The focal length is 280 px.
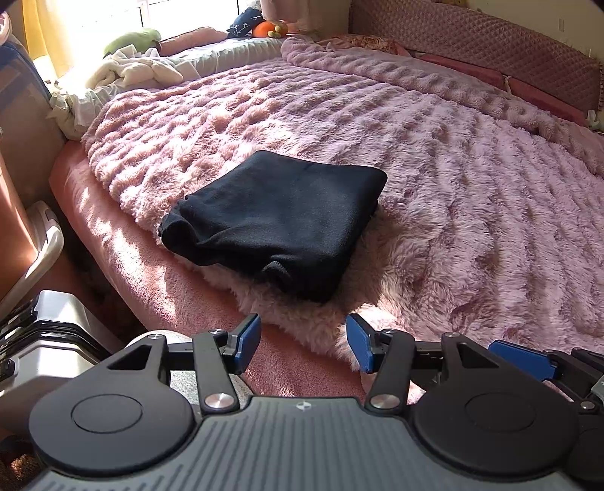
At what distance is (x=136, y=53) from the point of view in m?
0.913

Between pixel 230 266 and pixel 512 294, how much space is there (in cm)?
31.7

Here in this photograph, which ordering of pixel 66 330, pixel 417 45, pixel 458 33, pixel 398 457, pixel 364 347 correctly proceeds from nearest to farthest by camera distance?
pixel 398 457, pixel 364 347, pixel 66 330, pixel 458 33, pixel 417 45

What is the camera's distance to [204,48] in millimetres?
1127

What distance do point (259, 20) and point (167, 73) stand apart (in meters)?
0.843

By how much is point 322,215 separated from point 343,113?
0.365m

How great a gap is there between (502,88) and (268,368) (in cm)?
169.4

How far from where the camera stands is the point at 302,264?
0.837 ft

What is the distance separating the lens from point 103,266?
46.3 cm

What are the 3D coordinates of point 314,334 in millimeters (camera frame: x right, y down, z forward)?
(12, 76, 256)

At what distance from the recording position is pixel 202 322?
30.2 cm

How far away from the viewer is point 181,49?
118.7 centimetres

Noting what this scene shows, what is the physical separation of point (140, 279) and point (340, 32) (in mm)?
2084

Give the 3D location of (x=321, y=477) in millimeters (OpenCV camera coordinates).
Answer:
(3, 41, 39)

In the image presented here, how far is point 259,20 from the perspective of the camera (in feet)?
4.217

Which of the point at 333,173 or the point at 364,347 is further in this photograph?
the point at 333,173

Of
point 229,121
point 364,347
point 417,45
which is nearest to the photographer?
point 364,347

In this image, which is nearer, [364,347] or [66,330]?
[364,347]

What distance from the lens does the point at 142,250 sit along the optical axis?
1.279 feet

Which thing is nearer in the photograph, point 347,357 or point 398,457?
point 398,457

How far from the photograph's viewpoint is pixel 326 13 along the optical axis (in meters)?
1.351

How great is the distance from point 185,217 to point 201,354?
0.934 feet

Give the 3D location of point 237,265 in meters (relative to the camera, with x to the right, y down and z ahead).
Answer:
(-0.065, 0.013, 0.280)
